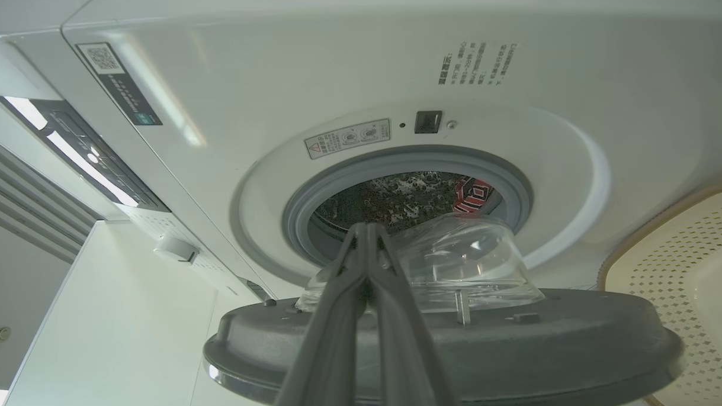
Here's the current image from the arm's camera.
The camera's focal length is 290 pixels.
(1) Out of point (567, 13) and point (157, 133), which is closer in?
Solution: Point (567, 13)
(2) I'd like the distance from the camera to the grey seal at (299, 211).
Solution: 0.322 metres
(3) Depth check: is point (164, 210) in front of point (379, 42) from the camera's point of view?
Solution: Nope
(4) Less than 0.3 metres between the lens and point (416, 113)?
Solution: Yep
(5) Point (615, 89) — depth?
Solution: 0.195 metres
